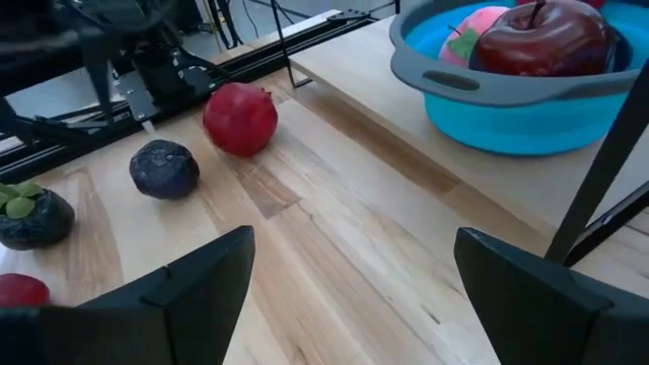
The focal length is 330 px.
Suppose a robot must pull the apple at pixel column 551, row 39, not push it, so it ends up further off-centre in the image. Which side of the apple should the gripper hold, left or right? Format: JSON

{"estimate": "right"}

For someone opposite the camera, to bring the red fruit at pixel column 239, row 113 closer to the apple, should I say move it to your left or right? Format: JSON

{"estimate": "left"}

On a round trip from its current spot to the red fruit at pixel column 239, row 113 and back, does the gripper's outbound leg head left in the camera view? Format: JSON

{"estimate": "yes"}

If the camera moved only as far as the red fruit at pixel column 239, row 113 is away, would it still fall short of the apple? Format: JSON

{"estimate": "no"}

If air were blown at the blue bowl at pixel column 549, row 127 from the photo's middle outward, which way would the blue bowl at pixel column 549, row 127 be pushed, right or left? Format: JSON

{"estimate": "right"}

